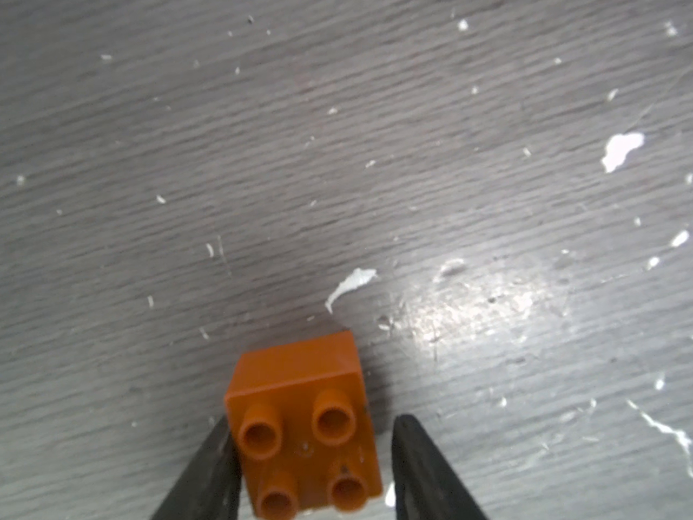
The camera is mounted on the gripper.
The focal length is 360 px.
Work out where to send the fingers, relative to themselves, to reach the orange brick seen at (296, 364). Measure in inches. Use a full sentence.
The move that takes the tool tip to the orange brick seen at (296, 364), in its own frame, is 0.1 inches to the left, 1.0 inches up and 0.0 inches forward.
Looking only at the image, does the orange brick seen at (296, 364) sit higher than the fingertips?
Yes.
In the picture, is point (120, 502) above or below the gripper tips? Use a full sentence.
In the picture, point (120, 502) is below the gripper tips.
